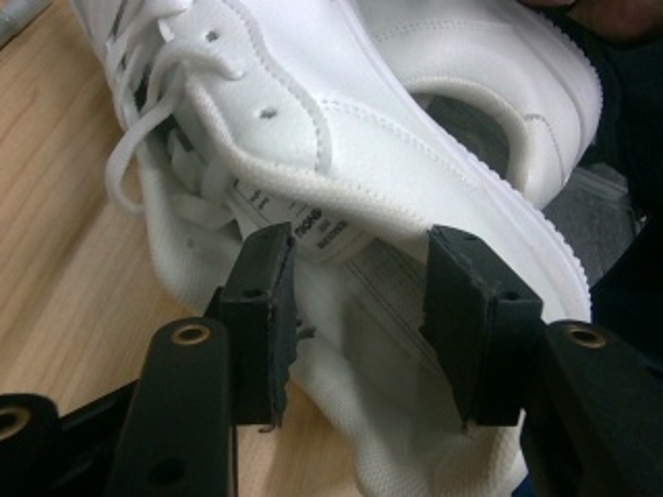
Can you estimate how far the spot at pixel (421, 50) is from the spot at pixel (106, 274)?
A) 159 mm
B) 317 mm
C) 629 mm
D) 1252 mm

A)

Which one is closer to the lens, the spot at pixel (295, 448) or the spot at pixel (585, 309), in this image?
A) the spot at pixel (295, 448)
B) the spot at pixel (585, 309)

B)

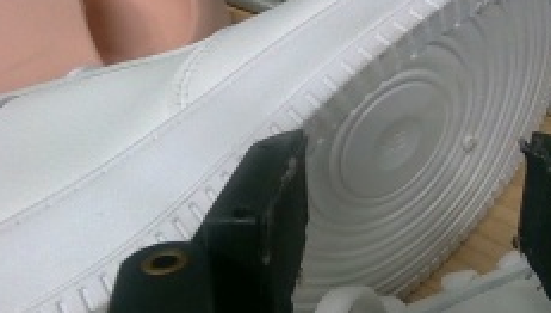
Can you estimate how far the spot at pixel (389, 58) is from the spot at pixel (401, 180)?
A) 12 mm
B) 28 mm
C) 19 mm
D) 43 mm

D)

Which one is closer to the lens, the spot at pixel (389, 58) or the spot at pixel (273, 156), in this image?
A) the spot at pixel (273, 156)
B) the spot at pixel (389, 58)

A)

